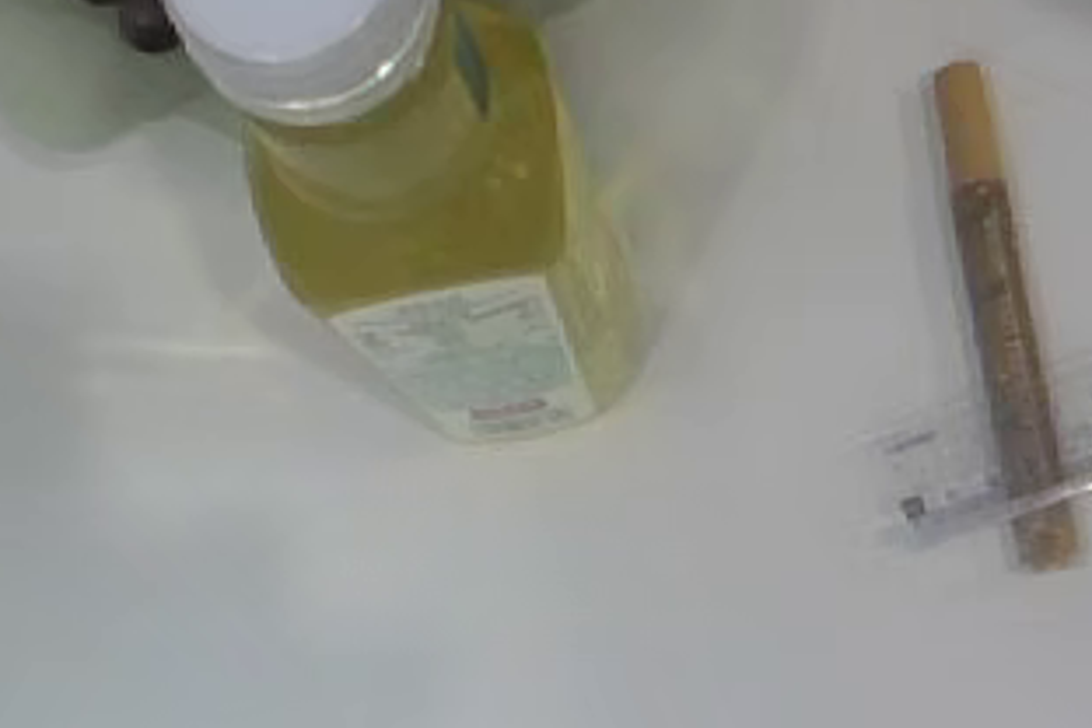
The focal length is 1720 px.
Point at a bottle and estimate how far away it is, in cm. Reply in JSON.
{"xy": [428, 215], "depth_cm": 30.8}
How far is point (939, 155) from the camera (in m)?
0.440
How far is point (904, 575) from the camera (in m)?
0.426
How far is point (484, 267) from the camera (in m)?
0.318
